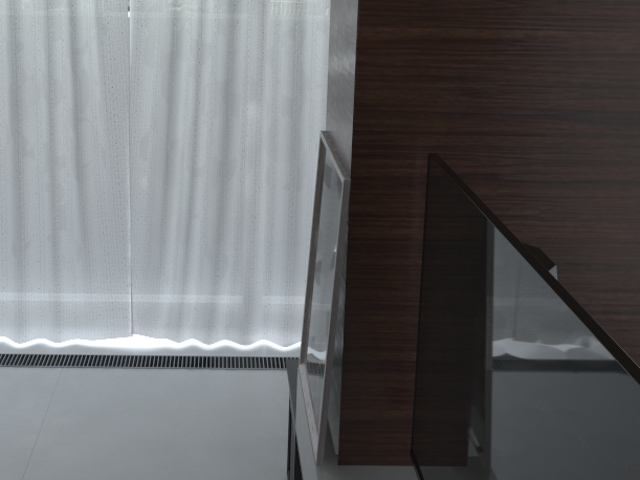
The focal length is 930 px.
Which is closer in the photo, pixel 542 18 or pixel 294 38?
pixel 542 18

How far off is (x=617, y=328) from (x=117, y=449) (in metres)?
1.76

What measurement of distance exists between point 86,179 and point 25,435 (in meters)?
1.01

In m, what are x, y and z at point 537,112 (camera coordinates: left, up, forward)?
(-0.48, 0.28, 2.07)

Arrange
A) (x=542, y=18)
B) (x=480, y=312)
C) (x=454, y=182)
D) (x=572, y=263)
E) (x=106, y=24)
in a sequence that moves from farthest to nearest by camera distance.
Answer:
1. (x=106, y=24)
2. (x=572, y=263)
3. (x=542, y=18)
4. (x=454, y=182)
5. (x=480, y=312)

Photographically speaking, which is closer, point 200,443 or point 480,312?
point 480,312

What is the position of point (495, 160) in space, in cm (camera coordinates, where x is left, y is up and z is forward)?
(-39, 18, 210)

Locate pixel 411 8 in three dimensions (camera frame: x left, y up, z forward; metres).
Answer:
(-0.20, 0.49, 1.96)

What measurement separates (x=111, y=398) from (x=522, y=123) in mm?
2099

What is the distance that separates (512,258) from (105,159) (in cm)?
257

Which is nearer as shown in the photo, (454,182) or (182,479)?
(454,182)

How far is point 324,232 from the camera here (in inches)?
95.7

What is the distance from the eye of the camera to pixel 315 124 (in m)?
3.77

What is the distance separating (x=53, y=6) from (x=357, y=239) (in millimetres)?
1978

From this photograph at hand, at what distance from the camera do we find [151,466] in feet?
10.3

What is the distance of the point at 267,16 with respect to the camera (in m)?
3.58

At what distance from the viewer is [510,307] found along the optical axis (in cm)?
146

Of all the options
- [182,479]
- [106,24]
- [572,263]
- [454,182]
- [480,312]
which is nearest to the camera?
[480,312]

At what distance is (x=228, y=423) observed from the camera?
344cm

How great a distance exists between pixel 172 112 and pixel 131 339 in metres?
1.04

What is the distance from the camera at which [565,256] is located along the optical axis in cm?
219

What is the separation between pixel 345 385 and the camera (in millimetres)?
2241

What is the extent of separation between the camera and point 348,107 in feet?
6.90
